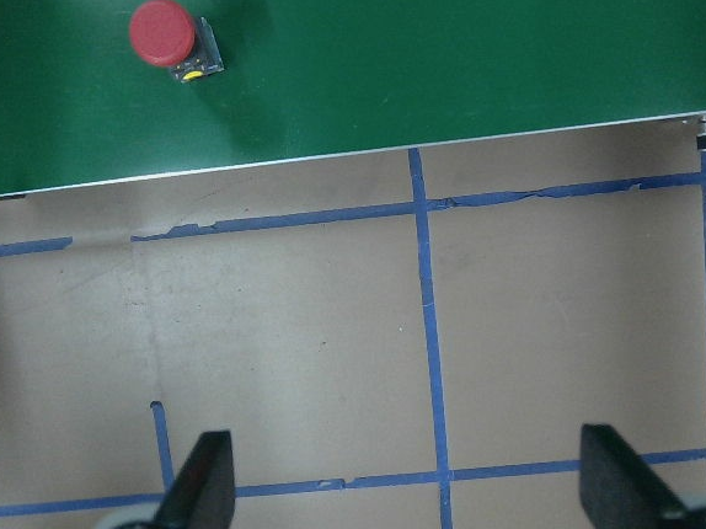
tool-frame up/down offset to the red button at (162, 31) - 16.1 cm up
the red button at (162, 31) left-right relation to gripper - left
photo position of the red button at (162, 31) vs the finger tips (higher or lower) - higher
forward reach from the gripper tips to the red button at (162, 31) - 21.3 cm
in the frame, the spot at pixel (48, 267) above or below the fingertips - above
